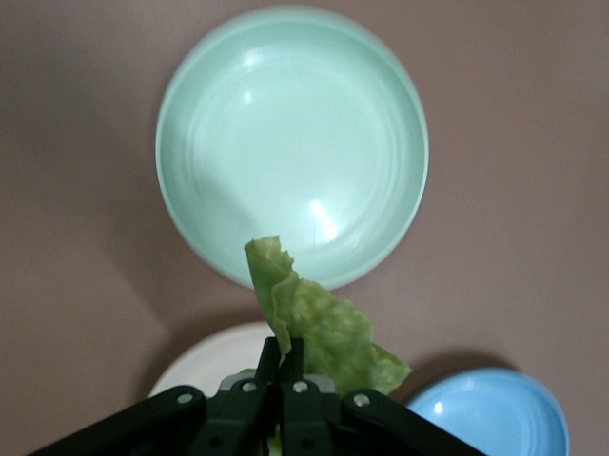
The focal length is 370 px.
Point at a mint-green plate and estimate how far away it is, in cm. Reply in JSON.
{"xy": [292, 142], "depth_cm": 28.2}
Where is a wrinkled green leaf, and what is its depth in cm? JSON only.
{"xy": [319, 324], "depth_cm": 14.8}
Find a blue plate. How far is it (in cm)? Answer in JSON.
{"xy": [495, 413], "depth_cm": 35.5}
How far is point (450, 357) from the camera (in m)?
0.344
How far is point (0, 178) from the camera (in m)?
0.255
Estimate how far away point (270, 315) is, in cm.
15.1
